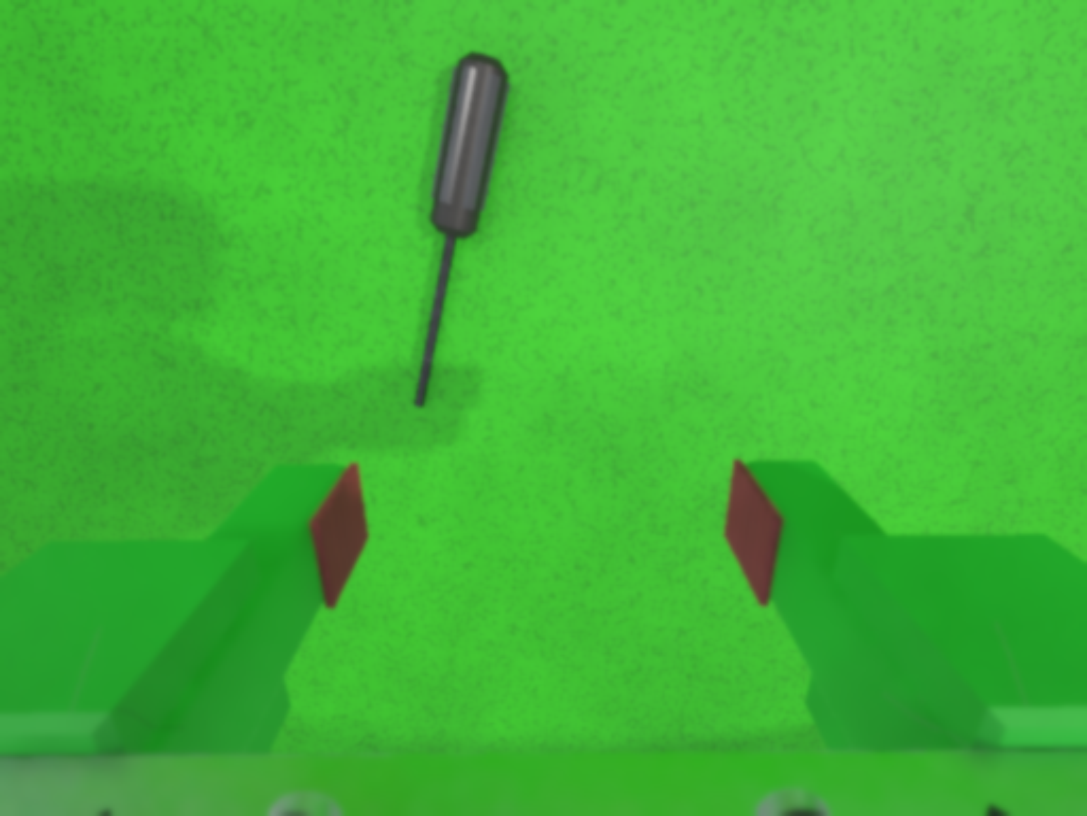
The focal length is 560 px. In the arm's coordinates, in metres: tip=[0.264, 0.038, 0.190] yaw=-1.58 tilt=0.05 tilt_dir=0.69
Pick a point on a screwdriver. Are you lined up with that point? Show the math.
Screwdriver: pixel (463, 173)
Going straight down, the gripper lands at: (555, 343)
Error right in the image ~ -0.029 m
Error up in the image ~ 0.059 m
Image right, in the arm's axes = (cos(yaw), sin(yaw)) = (cos(-1.58), sin(-1.58)) = (-0.009, -1.000)
Image up, in the arm's axes = (-sin(yaw), cos(yaw)) = (1.000, -0.009)
Move = error right * image right + error up * image up = -0.029 * (-0.009, -1.000) + 0.059 * (1.000, -0.009) = (0.059, 0.028) m
Target = tip + move = (0.264, 0.038) + (0.059, 0.028) = (0.323, 0.066) m
Length of the move = sqrt(0.059**2 + 0.028**2) = 0.065 m
Lined up (within 0.02 m)? 0.065 >= 0.02, so no
